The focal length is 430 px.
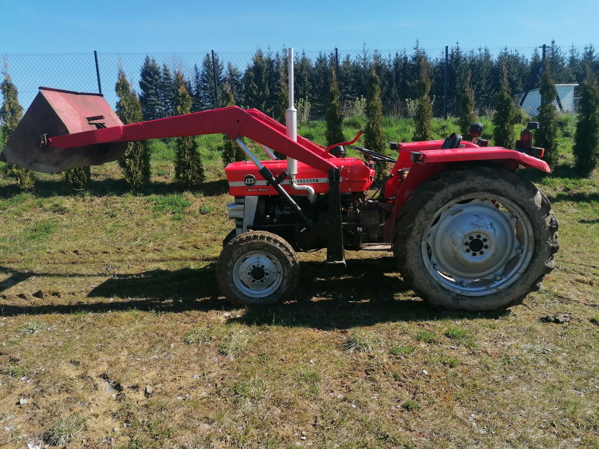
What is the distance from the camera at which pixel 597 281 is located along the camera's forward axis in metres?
4.68

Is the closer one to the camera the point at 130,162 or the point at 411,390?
the point at 411,390

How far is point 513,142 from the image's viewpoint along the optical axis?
10.5 m

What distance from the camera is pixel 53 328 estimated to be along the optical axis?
12.6ft

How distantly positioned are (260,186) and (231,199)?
437cm

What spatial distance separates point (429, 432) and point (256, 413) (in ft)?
3.22

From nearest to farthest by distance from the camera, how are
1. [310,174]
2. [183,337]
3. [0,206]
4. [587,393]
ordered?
[587,393] → [183,337] → [310,174] → [0,206]

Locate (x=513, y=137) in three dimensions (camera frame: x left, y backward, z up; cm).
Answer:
(-519, -1052, 211)

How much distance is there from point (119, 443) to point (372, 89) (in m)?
9.56

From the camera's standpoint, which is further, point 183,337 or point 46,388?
point 183,337

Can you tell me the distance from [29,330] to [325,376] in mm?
2690

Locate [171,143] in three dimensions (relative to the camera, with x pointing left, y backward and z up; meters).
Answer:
(3.61, -12.20, 2.27)

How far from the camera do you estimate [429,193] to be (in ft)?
12.2

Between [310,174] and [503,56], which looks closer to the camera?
[310,174]

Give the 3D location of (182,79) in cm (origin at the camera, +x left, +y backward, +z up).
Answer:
(277, -1028, 344)

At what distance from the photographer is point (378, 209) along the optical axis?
4.52 metres

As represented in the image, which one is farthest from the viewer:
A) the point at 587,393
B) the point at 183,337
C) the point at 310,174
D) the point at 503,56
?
the point at 503,56

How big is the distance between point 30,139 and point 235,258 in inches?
94.7

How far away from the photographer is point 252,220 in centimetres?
460

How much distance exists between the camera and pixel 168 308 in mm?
4230

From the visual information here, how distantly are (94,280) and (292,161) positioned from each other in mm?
2855

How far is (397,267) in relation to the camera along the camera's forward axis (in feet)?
15.0

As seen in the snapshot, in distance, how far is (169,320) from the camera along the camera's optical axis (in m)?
3.93
